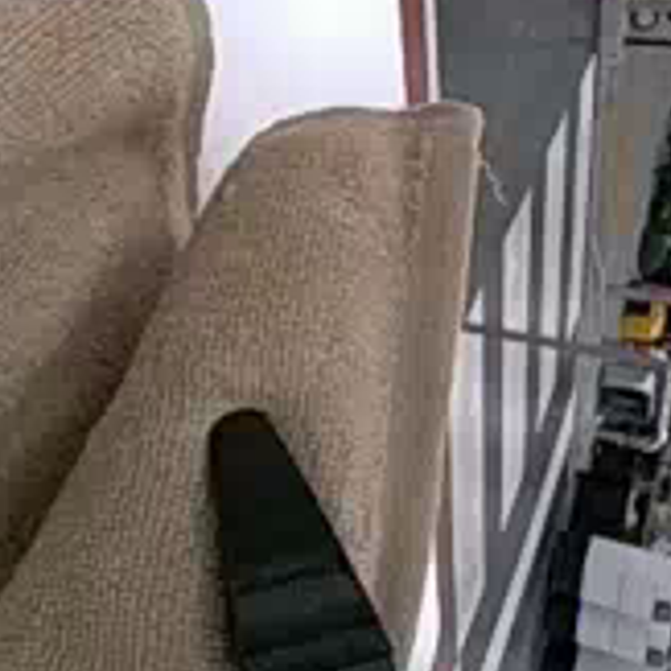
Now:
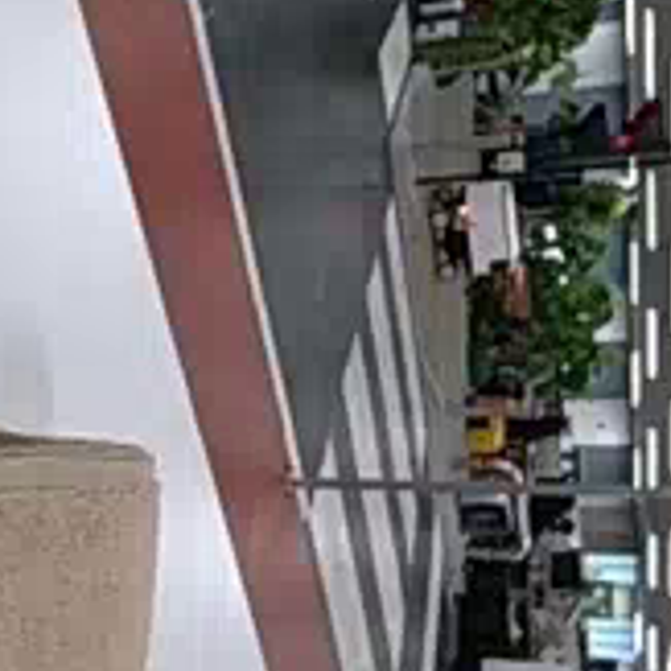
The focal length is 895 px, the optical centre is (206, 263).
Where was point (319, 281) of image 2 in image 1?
[500, 129]
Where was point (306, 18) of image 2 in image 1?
out of view
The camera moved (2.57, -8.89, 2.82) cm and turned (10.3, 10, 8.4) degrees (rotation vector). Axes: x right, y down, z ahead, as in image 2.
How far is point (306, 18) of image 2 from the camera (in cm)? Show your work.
In image 1: out of view, so can't triangulate
Depth ≈ 435.6 cm
